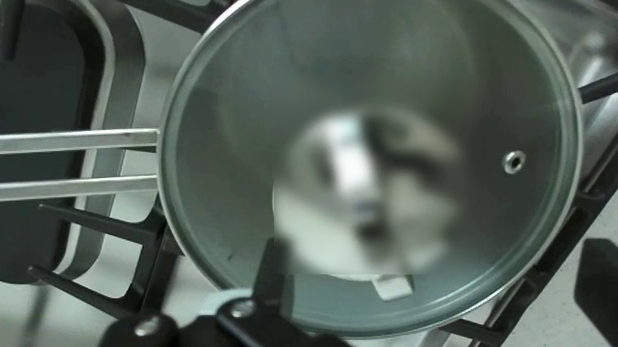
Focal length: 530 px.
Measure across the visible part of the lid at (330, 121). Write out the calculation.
True size ≈ 16.8 cm
Endpoints: (191, 53), (554, 233)
Apparent size = √((554 - 191)² + (233 - 53)²) = 405 px
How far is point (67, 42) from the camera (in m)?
0.328
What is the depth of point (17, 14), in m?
0.291
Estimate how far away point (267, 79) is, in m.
0.202
